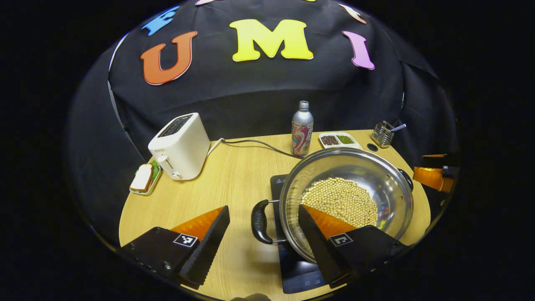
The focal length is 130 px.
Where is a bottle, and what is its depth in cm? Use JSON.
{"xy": [301, 129], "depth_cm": 34.5}
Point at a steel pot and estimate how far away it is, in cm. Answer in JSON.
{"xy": [355, 162], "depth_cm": 23.8}
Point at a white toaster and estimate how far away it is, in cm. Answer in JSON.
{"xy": [180, 144], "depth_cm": 29.3}
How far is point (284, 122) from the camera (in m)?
0.601
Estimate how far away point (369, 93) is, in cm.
50.7
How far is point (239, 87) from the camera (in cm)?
48.2
